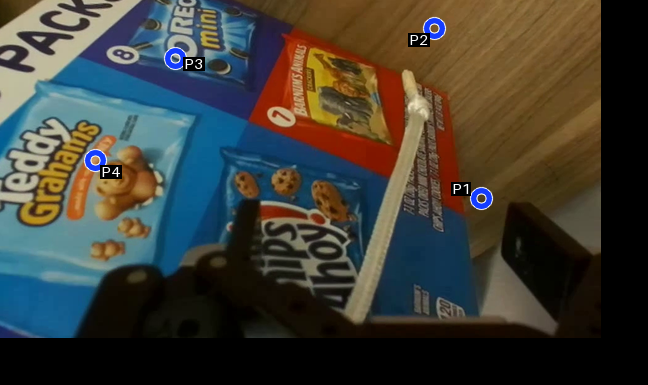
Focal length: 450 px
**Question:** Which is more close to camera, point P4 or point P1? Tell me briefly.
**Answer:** Point P4, I think.

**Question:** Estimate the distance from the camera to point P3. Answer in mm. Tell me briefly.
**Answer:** Roughly 223 mm from the viewpoint.

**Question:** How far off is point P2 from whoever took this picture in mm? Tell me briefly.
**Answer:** Around 282 mm.

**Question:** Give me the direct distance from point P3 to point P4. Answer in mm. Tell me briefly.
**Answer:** Roughly 78 mm in a straight line.

